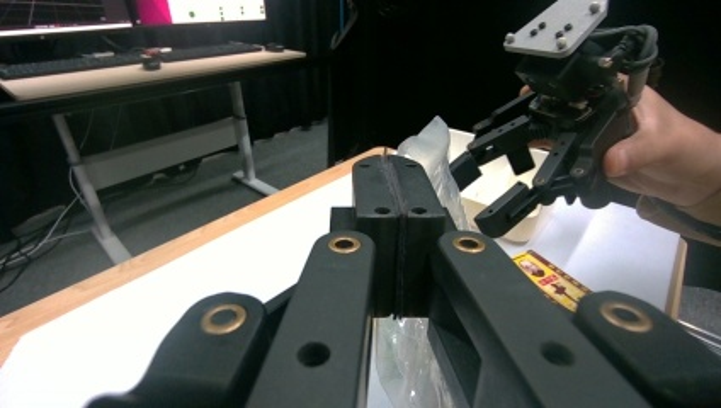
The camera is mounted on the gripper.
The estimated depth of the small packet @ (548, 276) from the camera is 0.424 meters.
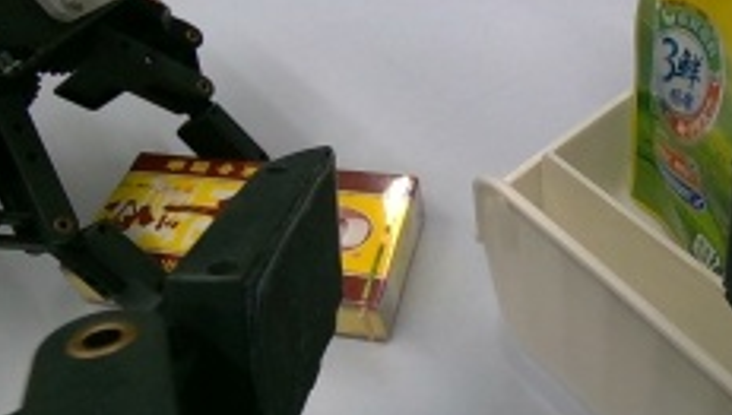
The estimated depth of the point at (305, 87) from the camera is 0.350 meters.
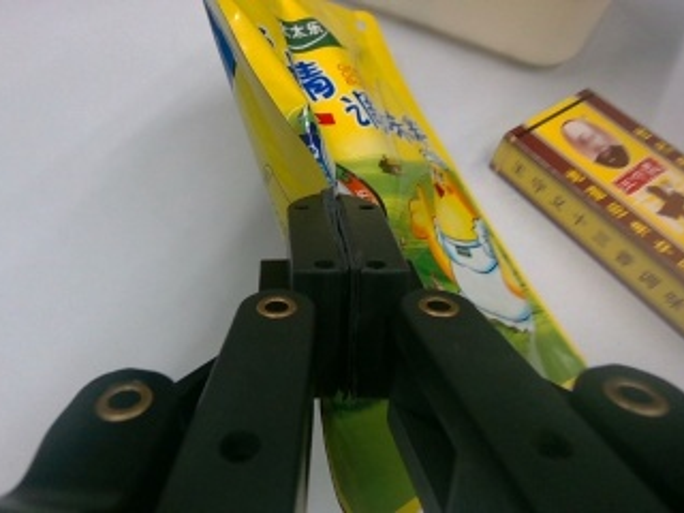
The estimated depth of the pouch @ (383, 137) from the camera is 0.156 meters.
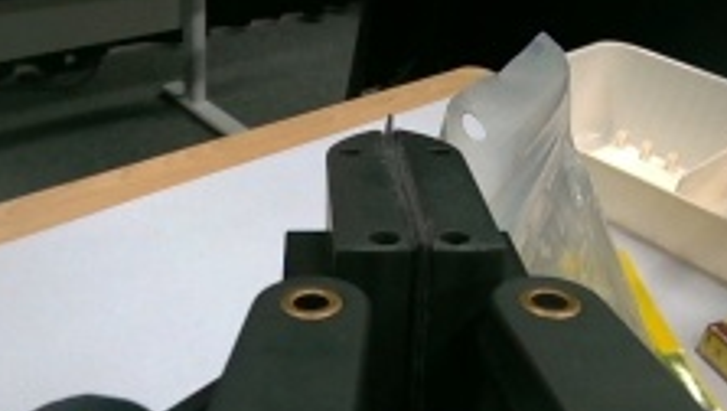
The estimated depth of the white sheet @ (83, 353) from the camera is 0.375 meters.
